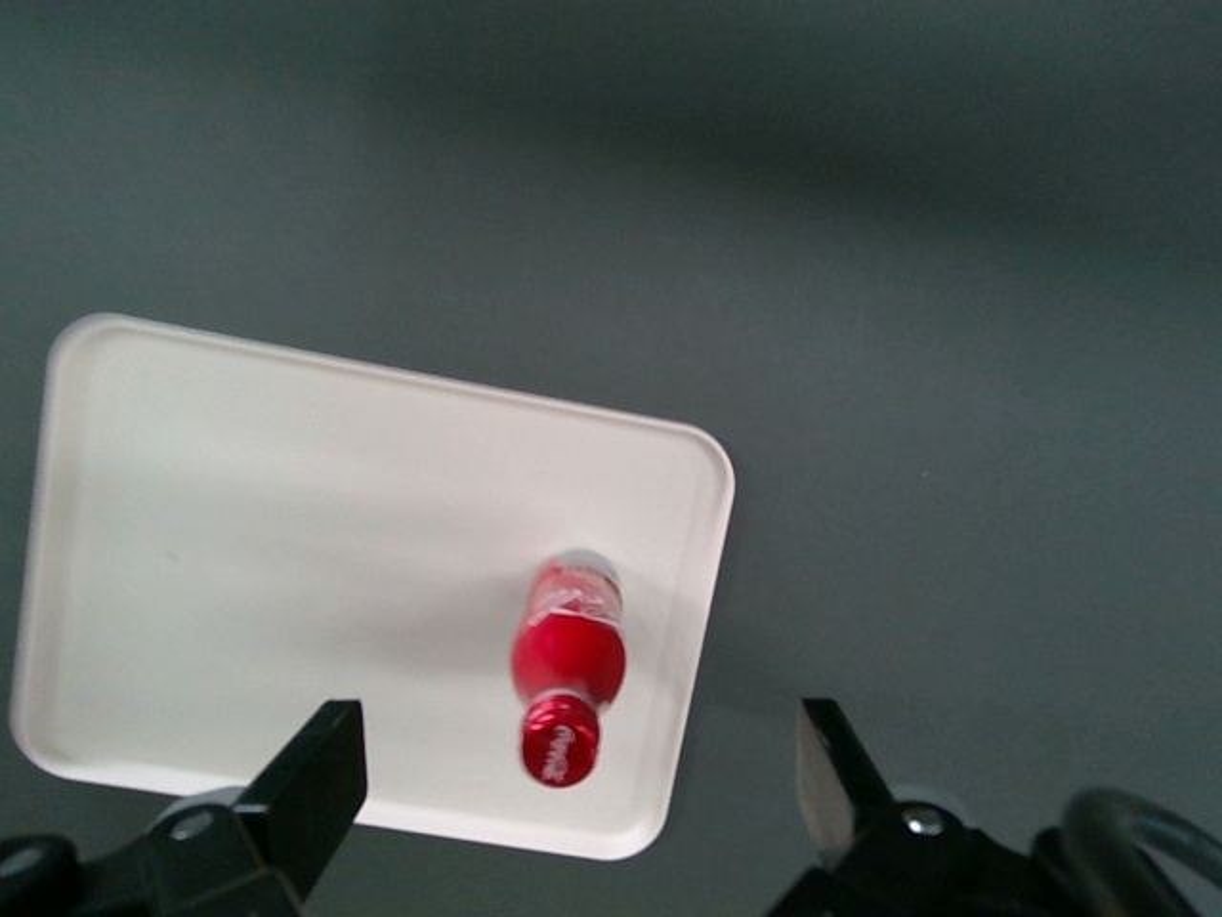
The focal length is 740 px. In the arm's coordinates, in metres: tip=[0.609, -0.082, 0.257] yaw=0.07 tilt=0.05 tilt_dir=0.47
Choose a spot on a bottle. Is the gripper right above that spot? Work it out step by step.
Bottle: pixel (569, 658)
Spot straight below the gripper: (581, 507)
Error right in the image ≈ -0.005 m
Error up in the image ≈ -0.041 m
Image right, in the arm's axes = (cos(yaw), sin(yaw)) = (cos(0.07), sin(0.07)) = (0.998, 0.070)
Image up, in the arm's axes = (-sin(yaw), cos(yaw)) = (-0.070, 0.998)
Move = error right * image right + error up * image up = -0.005 * (0.998, 0.070) + (-0.041) * (-0.070, 0.998) = (-0.002, -0.041) m
Target = tip + move = (0.609, -0.082) + (-0.002, -0.041) = (0.607, -0.123) m
Length of the move = sqrt((-0.002)^2 + (-0.041)^2) = 0.041 m
Lined up (within 0.02 m)? 0.041 >= 0.02, so no
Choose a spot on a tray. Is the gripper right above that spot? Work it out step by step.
Tray: pixel (277, 530)
Spot straight below the gripper: (581, 507)
Error right in the image ≈ -0.167 m
Error up in the image ≈ -0.007 m
Image right, in the arm's axes = (cos(yaw), sin(yaw)) = (cos(0.07), sin(0.07)) = (0.998, 0.070)
Image up, in the arm's axes = (-sin(yaw), cos(yaw)) = (-0.070, 0.998)
Move = error right * image right + error up * image up = -0.167 * (0.998, 0.070) + (-0.007) * (-0.070, 0.998) = (-0.166, -0.019) m
Target = tip + move = (0.609, -0.082) + (-0.166, -0.019) = (0.443, -0.101) m
Length of the move = sqrt((-0.166)^2 + (-0.019)^2) = 0.167 m
Lined up (within 0.02 m)? 0.167 >= 0.02, so no
